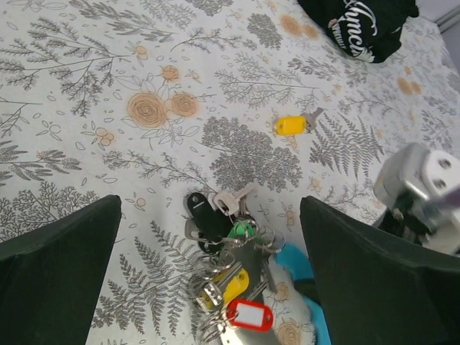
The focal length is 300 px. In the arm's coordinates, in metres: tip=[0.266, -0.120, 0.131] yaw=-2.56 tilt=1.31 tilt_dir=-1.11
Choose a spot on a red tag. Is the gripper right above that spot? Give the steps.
Red tag: pixel (249, 314)
Going straight down, the gripper lands at: (147, 238)
Offset right in the picture ≈ 0.090 m
Offset up in the picture ≈ -0.059 m
Picture right, in the arm's axes = (cos(yaw), sin(yaw)) = (cos(-2.56), sin(-2.56)) = (-0.836, -0.549)
Picture up, in the arm's axes = (-sin(yaw), cos(yaw)) = (0.549, -0.836)
Move = offset right * picture right + offset up * picture up = 0.090 * (-0.836, -0.549) + (-0.059) * (0.549, -0.836) = (-0.108, 0.000) m
New position = tip + move = (0.266, -0.120) + (-0.108, 0.000) = (0.158, -0.120) m
Length of the move = sqrt((-0.108)^2 + 0.000^2) = 0.108 m
Lined up (within 0.02 m)? 0.108 >= 0.02, so no
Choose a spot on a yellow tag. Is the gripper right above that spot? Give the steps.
Yellow tag: pixel (286, 125)
Going straight down, the gripper lands at: (147, 238)
Offset right in the picture ≈ 0.151 m
Offset up in the picture ≈ 0.142 m
Picture right, in the arm's axes = (cos(yaw), sin(yaw)) = (cos(-2.56), sin(-2.56)) = (-0.836, -0.549)
Picture up, in the arm's axes = (-sin(yaw), cos(yaw)) = (0.549, -0.836)
Move = offset right * picture right + offset up * picture up = 0.151 * (-0.836, -0.549) + 0.142 * (0.549, -0.836) = (-0.048, -0.202) m
New position = tip + move = (0.266, -0.120) + (-0.048, -0.202) = (0.218, -0.322) m
Length of the move = sqrt((-0.048)^2 + (-0.202)^2) = 0.208 m
Lined up (within 0.02 m)? 0.208 >= 0.02, so no
